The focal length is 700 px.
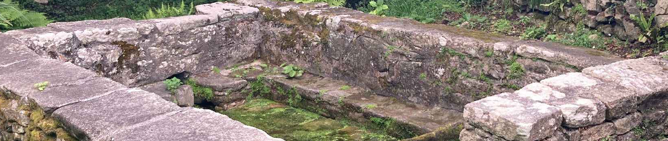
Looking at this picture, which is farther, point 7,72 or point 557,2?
point 557,2

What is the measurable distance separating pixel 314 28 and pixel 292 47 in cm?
32

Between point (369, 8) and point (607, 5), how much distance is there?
2.39 meters

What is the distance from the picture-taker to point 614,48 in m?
4.94

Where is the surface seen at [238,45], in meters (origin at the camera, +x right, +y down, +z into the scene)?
(-0.84, -0.22, 6.21)

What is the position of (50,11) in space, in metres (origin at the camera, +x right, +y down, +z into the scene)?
(-3.13, -0.65, 7.67)

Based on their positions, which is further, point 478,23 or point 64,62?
point 478,23

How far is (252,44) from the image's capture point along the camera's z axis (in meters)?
6.31

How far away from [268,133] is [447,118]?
128cm

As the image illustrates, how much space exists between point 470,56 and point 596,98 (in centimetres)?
134

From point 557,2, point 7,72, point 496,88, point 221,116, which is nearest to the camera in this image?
point 221,116

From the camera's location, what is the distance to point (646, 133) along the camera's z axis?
12.7ft

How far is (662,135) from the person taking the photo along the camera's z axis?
13.1 ft

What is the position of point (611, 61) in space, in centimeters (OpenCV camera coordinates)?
(172, -6, 439)

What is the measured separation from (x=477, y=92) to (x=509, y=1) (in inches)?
61.9

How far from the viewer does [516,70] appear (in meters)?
4.65

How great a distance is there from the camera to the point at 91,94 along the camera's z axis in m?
3.55

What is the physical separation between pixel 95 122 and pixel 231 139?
0.67 m

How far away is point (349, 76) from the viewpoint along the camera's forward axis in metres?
5.74

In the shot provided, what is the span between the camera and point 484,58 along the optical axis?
15.8ft

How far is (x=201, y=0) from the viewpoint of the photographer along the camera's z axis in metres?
7.39

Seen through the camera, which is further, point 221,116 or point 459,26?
point 459,26

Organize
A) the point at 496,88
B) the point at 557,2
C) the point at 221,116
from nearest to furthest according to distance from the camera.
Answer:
the point at 221,116
the point at 496,88
the point at 557,2
